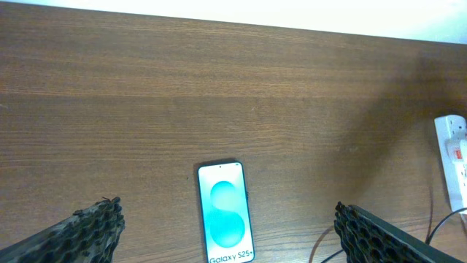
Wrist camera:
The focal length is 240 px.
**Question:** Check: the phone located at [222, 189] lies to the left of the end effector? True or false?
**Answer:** True

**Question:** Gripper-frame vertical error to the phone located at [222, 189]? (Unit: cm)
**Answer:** 17.9 cm down

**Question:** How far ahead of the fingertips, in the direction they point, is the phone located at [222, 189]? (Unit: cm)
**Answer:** 23.1 cm

